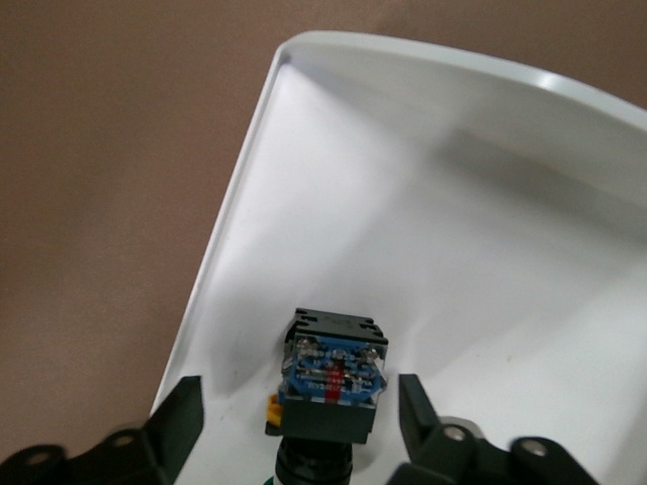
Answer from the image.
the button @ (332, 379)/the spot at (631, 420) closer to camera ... The button @ (332, 379).
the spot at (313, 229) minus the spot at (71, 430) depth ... -8 cm.
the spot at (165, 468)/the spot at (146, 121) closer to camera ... The spot at (165, 468).
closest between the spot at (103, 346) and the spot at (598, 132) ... The spot at (598, 132).
